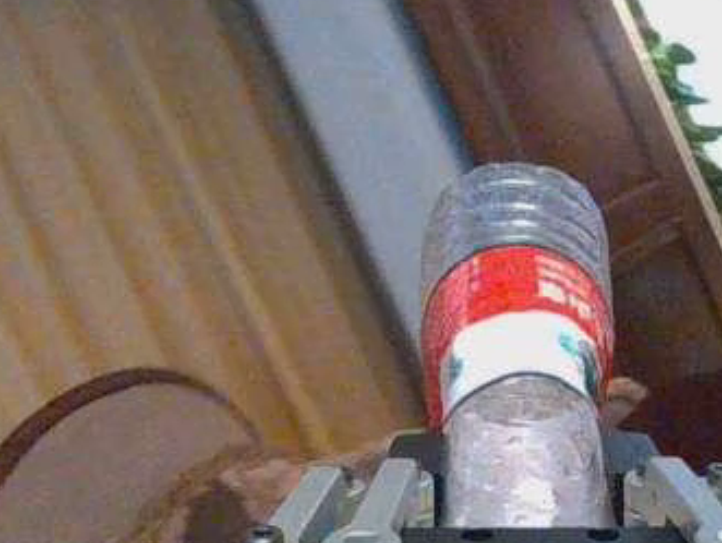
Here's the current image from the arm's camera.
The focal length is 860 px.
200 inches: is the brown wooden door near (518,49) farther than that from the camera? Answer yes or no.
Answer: No.
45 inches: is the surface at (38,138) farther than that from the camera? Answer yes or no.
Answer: Yes.
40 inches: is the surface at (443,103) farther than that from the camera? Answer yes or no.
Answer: Yes.
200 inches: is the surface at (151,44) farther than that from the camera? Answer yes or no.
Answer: No.
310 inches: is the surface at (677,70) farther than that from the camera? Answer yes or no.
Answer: No.
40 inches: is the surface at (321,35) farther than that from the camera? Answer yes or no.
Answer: Yes.
